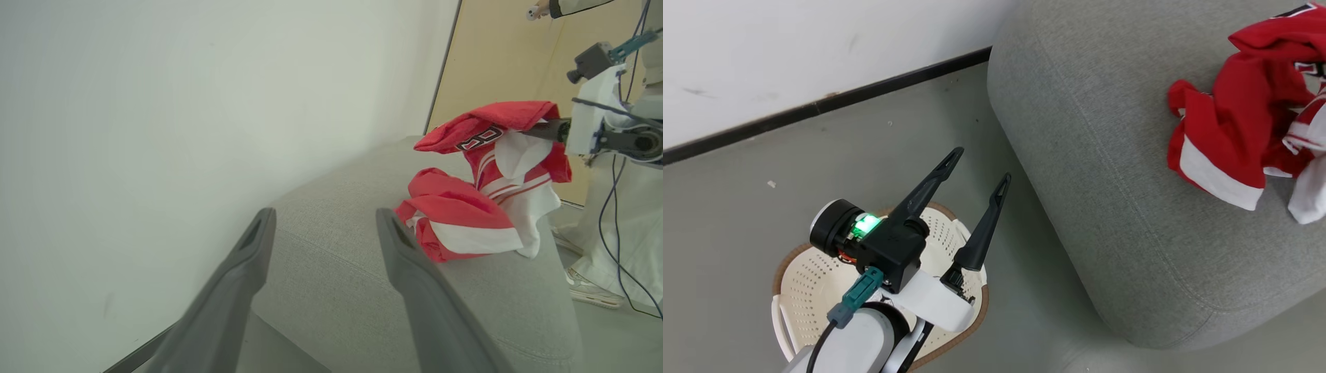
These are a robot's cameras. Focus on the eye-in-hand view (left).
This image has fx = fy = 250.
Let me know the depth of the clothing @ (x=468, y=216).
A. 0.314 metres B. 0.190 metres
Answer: A.
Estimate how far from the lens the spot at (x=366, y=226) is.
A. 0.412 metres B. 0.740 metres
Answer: A.
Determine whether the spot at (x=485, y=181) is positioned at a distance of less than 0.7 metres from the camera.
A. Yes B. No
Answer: A.
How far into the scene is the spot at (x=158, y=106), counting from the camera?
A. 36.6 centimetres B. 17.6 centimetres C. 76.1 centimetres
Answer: A.
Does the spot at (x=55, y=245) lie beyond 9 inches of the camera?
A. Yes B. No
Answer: A.
